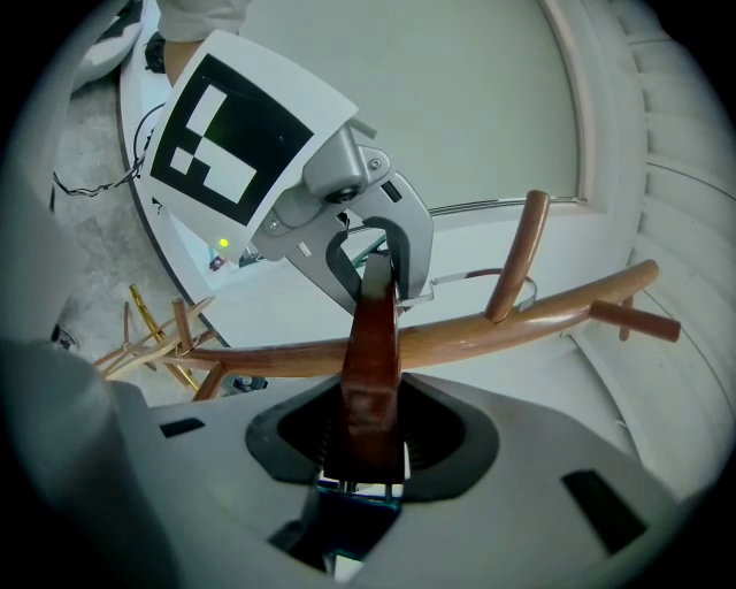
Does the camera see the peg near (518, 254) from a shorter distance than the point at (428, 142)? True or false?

True

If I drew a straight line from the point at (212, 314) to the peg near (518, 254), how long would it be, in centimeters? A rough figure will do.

Roughly 135 cm.

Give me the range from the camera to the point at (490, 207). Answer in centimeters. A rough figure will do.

Estimated at 71 cm.

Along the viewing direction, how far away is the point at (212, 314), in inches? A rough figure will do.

Roughly 34 in from the viewpoint.

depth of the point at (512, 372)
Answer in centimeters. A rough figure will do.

Maybe 97 cm.

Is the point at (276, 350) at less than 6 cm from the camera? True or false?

False

